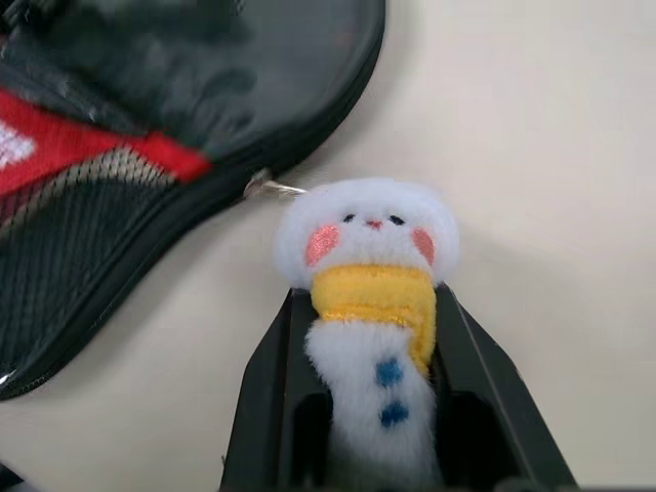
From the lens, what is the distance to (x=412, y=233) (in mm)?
74

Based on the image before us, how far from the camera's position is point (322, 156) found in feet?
0.427

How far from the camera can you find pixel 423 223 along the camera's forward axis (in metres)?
0.078

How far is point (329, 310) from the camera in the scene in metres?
0.067

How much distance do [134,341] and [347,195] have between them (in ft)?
0.265

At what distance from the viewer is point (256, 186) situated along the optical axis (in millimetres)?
128

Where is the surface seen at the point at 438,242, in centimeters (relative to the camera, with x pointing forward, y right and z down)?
(7.8, 2.2, -0.1)

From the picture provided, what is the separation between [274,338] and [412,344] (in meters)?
0.024

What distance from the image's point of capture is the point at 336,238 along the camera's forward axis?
74 millimetres

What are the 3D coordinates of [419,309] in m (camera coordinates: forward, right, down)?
(0.064, 0.015, 0.010)

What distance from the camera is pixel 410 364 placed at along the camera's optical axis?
61 millimetres

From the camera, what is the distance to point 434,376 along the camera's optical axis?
62mm

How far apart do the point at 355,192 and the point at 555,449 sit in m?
0.056

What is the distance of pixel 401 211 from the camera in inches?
3.10

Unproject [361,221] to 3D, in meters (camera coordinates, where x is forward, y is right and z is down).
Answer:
(0.076, 0.007, -0.005)
